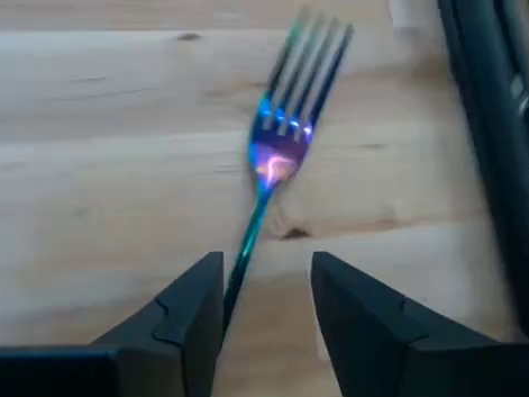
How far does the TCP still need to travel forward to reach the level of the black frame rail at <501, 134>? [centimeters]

Approx. 6.6cm.

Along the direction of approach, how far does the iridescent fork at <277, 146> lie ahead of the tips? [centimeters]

Approx. 4.8cm.

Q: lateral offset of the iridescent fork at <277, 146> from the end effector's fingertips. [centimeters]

0.5cm to the right.

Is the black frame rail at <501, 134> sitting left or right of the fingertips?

Right.

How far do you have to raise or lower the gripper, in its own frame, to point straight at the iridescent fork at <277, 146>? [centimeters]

2.6cm up.

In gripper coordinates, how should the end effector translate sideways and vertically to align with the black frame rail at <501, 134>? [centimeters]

10.5cm to the right and 2.8cm up.

